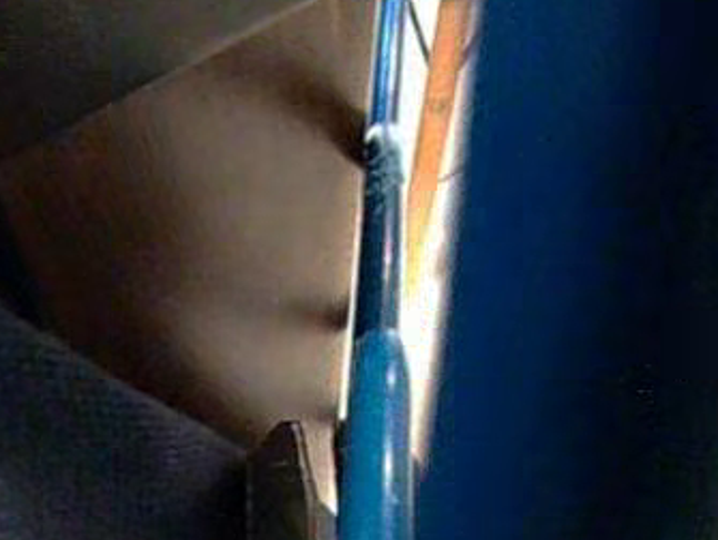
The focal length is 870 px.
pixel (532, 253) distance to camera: 6.4 cm
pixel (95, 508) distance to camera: 7.4 cm
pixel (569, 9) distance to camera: 6.6 cm
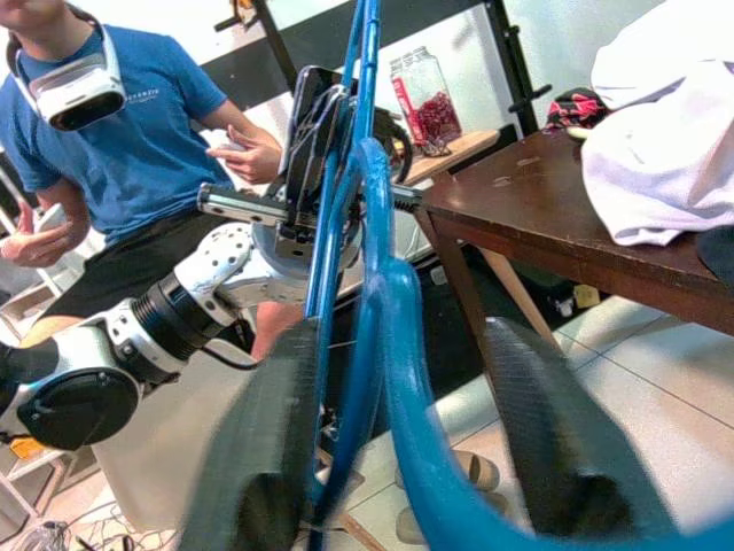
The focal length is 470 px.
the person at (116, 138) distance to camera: 99.8 cm
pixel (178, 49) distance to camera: 104.7 cm
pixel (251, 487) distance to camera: 6.8 cm
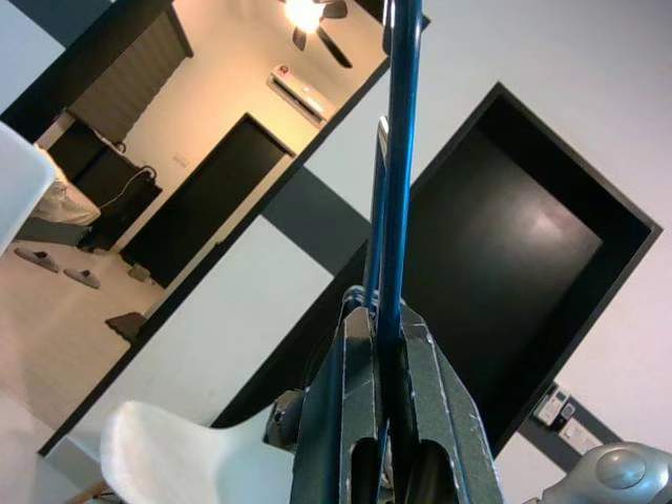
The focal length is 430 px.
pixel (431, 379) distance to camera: 7.6 cm
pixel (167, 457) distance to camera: 88.0 cm
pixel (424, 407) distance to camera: 7.1 cm
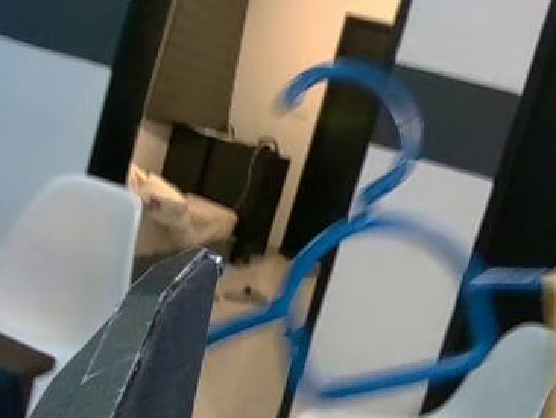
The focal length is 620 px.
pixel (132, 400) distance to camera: 7.7 cm
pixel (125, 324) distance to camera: 8.6 cm
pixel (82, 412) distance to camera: 7.5 cm
